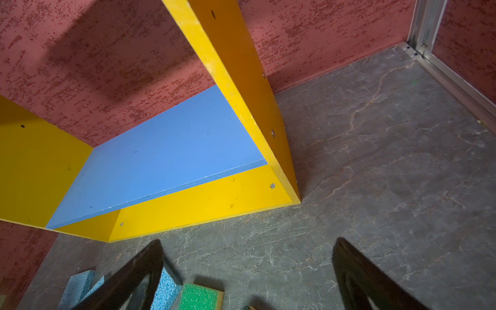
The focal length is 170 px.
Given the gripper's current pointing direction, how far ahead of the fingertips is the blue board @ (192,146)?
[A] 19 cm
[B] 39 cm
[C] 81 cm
A

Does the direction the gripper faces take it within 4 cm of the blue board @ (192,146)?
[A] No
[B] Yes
A

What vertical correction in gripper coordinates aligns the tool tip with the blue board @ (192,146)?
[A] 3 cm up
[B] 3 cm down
B

